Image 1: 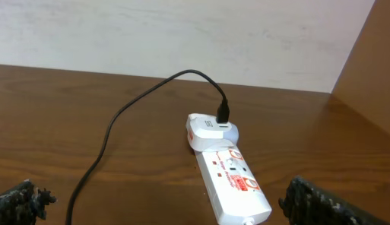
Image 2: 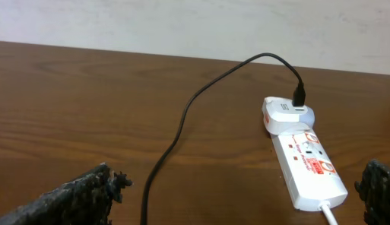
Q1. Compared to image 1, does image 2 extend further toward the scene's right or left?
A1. left

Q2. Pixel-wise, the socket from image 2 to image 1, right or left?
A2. left

